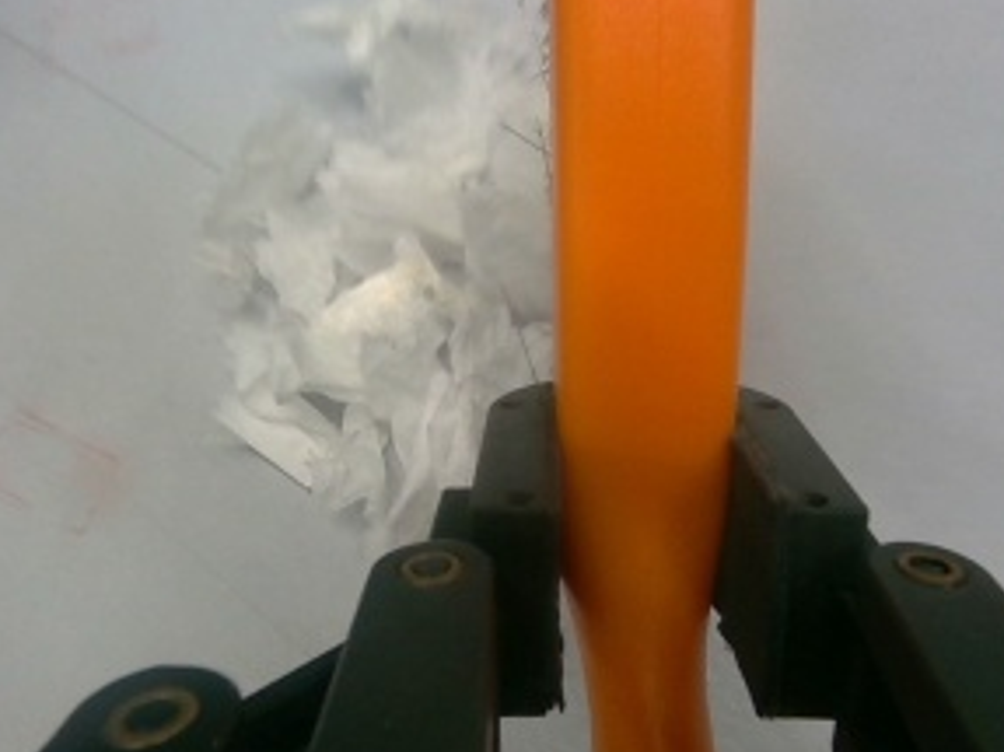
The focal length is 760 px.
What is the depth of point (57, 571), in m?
0.212
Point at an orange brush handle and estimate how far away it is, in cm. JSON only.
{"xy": [652, 43], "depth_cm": 8.0}
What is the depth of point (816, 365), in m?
0.179
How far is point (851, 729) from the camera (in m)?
0.075
